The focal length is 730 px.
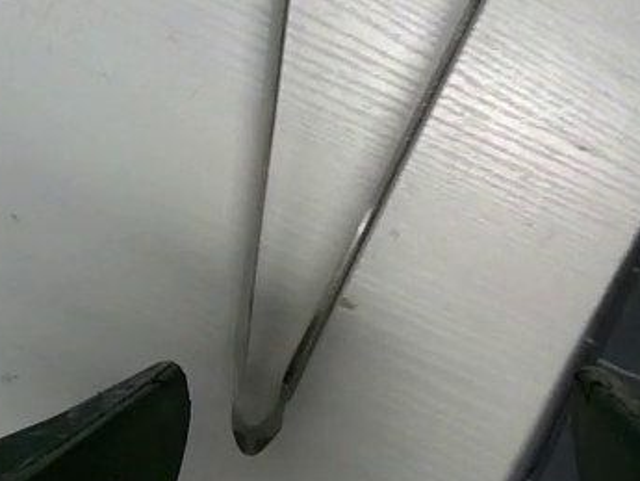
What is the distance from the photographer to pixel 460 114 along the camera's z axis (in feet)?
0.830

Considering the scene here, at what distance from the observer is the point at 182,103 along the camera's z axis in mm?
254

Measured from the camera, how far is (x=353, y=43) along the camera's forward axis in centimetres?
25.1

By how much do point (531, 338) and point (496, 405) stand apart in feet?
0.093

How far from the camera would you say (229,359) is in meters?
0.263

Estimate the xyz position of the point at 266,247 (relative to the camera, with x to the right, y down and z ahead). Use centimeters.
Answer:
(-1.8, 0.3, 25.9)

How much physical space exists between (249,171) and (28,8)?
3.40 inches

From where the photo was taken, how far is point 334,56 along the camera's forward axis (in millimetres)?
252

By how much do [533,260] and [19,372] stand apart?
0.186 metres

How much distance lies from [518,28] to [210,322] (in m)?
0.148

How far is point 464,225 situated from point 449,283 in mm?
21

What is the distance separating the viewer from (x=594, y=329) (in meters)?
0.259

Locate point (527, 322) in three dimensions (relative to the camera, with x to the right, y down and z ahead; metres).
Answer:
(0.076, 0.030, 0.259)

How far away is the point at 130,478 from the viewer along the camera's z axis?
0.122 meters

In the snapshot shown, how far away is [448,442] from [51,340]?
0.480 ft

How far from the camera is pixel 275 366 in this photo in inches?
10.34

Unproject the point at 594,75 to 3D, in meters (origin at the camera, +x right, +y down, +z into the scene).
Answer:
(0.096, -0.058, 0.251)

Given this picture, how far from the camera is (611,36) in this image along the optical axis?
0.819ft
